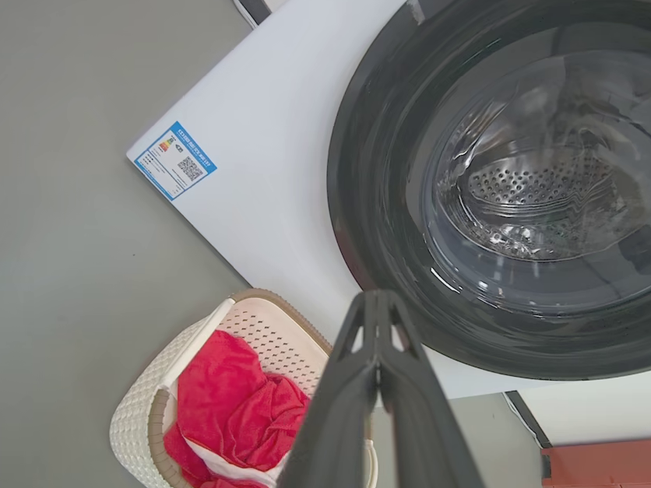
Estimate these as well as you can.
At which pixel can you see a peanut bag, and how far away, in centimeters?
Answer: I can't tell, because I don't see any peanut bag.
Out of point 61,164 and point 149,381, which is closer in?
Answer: point 149,381
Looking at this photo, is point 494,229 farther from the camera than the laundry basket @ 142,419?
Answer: yes
